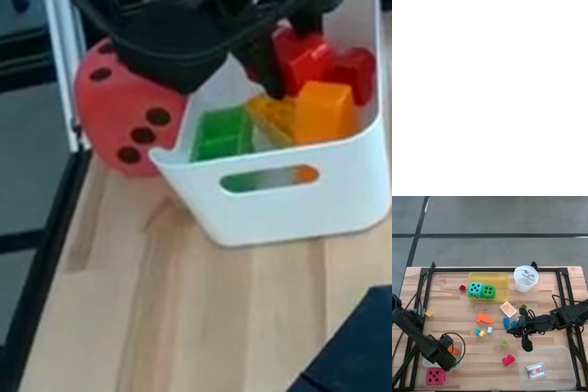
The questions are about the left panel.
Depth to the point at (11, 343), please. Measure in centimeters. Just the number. 46.4
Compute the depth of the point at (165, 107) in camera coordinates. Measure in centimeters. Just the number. 48.4
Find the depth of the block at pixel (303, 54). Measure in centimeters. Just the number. 44.7
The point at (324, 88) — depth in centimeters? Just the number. 44.5
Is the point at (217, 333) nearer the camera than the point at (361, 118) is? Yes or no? Yes.
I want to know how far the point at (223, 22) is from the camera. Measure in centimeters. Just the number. 38.1
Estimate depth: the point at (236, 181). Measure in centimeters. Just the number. 42.3
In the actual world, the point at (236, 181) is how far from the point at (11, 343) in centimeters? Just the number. 17.4
